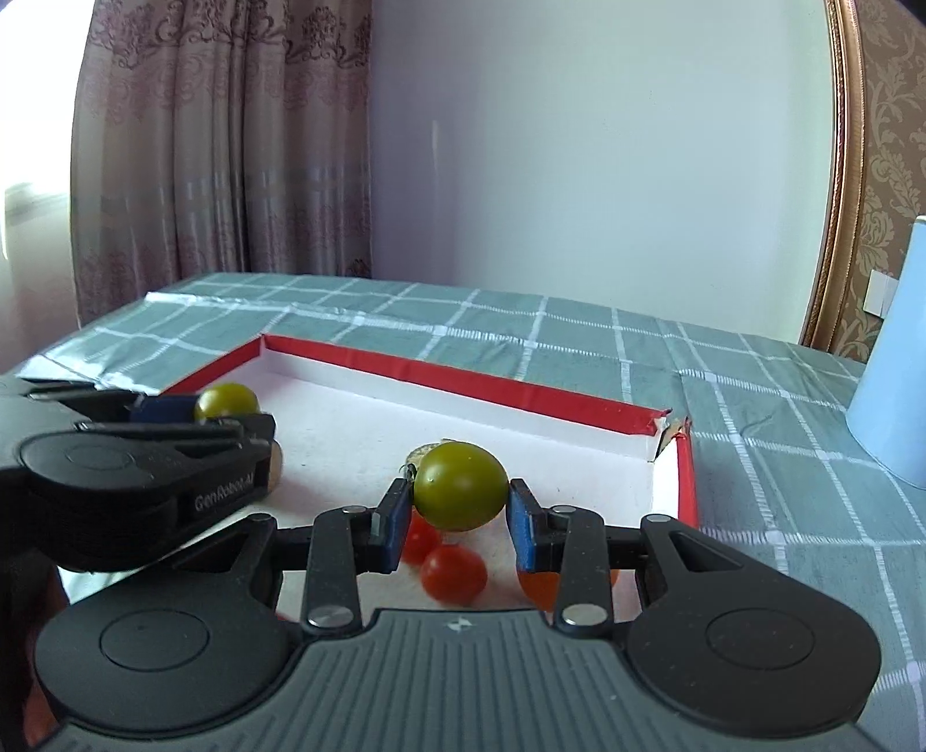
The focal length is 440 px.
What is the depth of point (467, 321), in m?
0.46
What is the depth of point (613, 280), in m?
0.99
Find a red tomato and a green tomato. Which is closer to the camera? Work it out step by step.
Red tomato: pixel (455, 575), depth ≈ 16.4 cm
Green tomato: pixel (461, 484), depth ≈ 13.1 cm
Depths: 13.1 < 16.4
Closer to the camera: green tomato
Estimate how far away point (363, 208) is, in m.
1.23
